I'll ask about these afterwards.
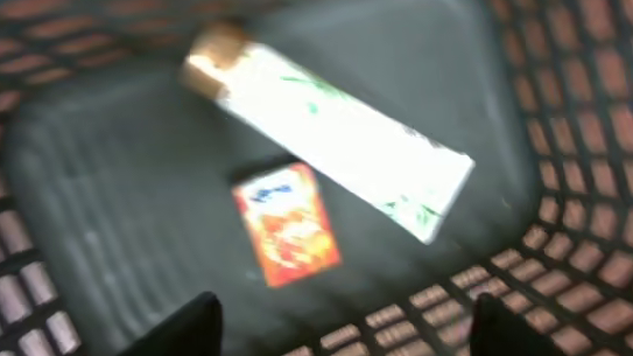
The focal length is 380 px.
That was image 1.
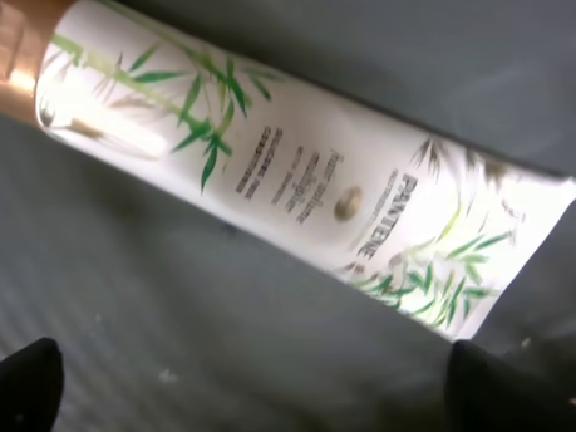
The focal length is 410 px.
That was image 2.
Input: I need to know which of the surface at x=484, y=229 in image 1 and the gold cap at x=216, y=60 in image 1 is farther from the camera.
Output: surface at x=484, y=229 in image 1
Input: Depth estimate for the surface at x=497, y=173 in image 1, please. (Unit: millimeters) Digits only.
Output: 307
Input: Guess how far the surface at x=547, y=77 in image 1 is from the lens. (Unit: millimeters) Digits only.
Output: 275
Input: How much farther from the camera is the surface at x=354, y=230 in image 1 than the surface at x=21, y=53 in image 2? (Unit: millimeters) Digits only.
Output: 182
